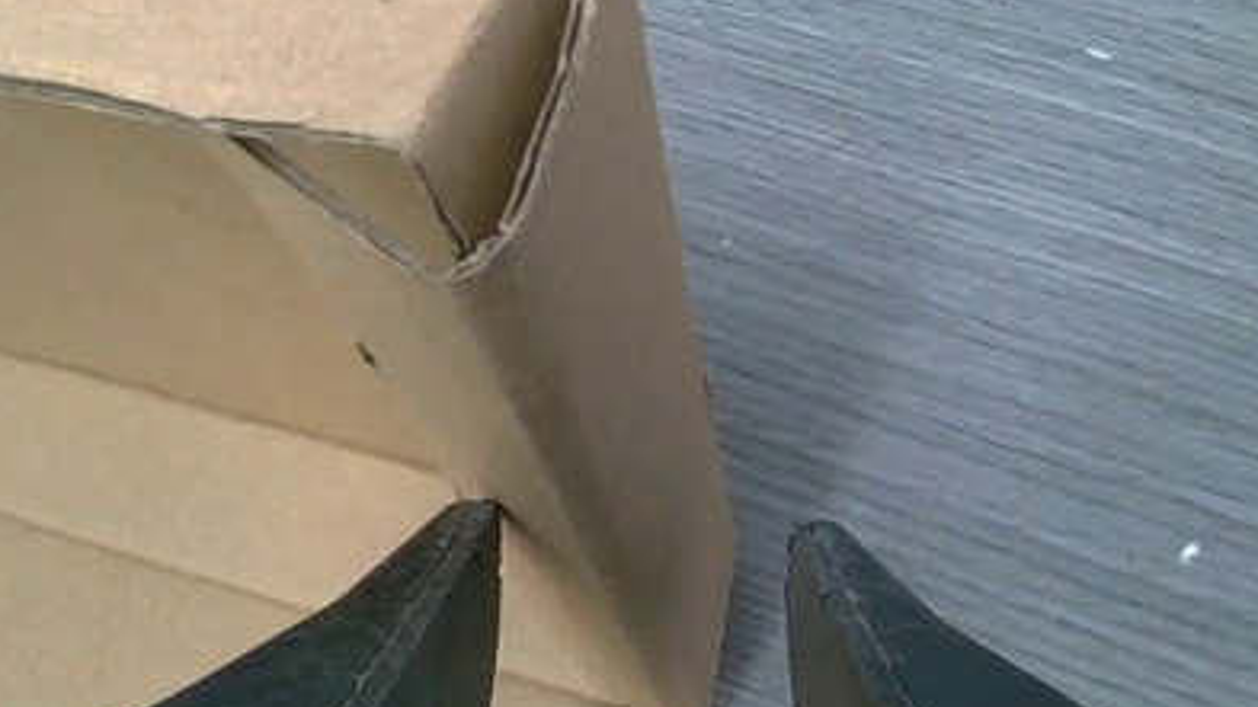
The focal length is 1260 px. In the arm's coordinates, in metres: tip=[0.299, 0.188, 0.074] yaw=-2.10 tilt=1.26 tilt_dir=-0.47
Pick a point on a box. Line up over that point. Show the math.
Box: pixel (139, 215)
Spot straight below the gripper: (637, 543)
Error right in the picture: about -0.047 m
Error up in the picture: about 0.029 m
Picture right, in the arm's axes = (cos(yaw), sin(yaw)) = (cos(-2.10), sin(-2.10)) = (-0.505, -0.863)
Picture up, in the arm's axes = (-sin(yaw), cos(yaw)) = (0.863, -0.505)
Move = error right * picture right + error up * picture up = -0.047 * (-0.505, -0.863) + 0.029 * (0.863, -0.505) = (0.049, 0.026) m
Target = tip + move = (0.299, 0.188) + (0.049, 0.026) = (0.348, 0.214) m
Distance to move = sqrt(0.049^2 + 0.026^2) = 0.055 m
Already lined up (within 0.02 m)? 0.055 >= 0.02, so no
